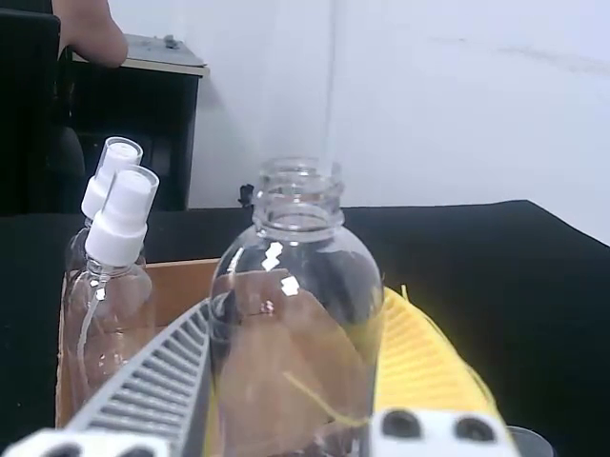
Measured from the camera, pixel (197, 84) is 1632 mm away.
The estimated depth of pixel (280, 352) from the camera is 95 mm.
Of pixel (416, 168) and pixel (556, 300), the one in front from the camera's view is pixel (556, 300).
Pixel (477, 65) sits 858 mm from the camera.
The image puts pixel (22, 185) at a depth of 630 mm.
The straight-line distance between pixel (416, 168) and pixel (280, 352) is 974 mm.
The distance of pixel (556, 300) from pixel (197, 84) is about 1455 mm.
